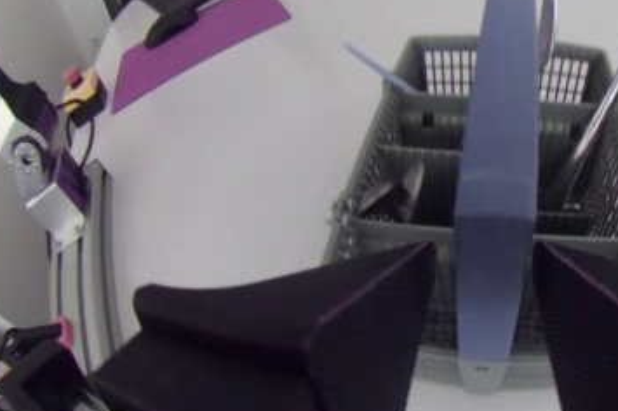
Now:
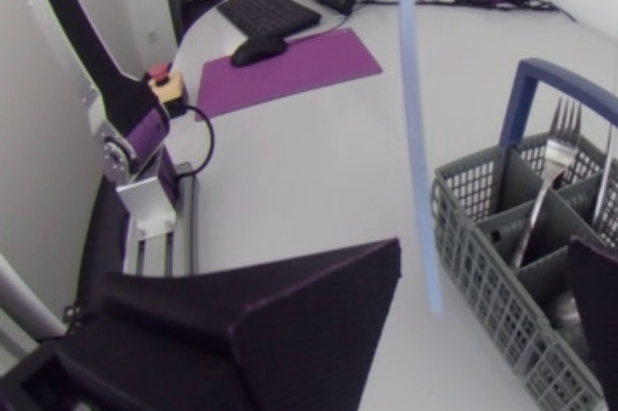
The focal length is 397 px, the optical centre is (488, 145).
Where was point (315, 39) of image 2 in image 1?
[227, 1]
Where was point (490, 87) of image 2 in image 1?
[407, 13]
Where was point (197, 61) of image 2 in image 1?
[116, 54]
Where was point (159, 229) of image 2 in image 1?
[71, 236]
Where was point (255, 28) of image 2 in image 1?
[169, 5]
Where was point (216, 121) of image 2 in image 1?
[129, 108]
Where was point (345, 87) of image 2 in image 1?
[253, 43]
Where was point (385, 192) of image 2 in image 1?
[287, 147]
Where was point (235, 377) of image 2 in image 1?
on the gripper
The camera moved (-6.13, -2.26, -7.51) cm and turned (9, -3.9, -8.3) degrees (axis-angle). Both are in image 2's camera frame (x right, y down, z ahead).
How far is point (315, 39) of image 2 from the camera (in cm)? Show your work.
In image 1: (227, 1)
Lens distortion: too large to triangulate
Depth ≈ 78.0 cm
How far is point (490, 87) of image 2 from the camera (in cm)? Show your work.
In image 1: (407, 13)
Lens distortion: too large to triangulate
Depth ≈ 66.9 cm
